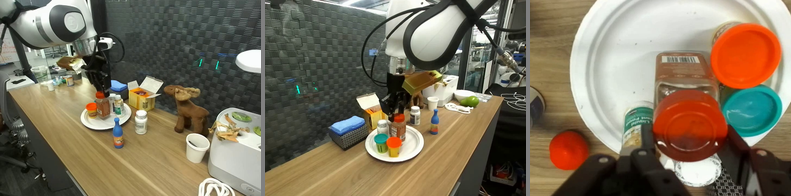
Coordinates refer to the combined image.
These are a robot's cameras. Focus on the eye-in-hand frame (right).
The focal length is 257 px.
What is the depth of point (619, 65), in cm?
25.9
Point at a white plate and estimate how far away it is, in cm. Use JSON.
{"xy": [632, 30], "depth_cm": 24.2}
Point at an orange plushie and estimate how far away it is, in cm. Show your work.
Position in the image: (568, 150)
Opposite edges: (553, 164), (583, 135)
Apparent span = sqrt((583 - 553)^2 + (164 - 135)^2) = 42 px
Physical span: about 4.7 cm
Distance = focal length * physical span / apparent span = 257 * 4.7 / 42 = 28.8 cm
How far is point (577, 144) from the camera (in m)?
0.285
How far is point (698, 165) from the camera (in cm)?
21.5
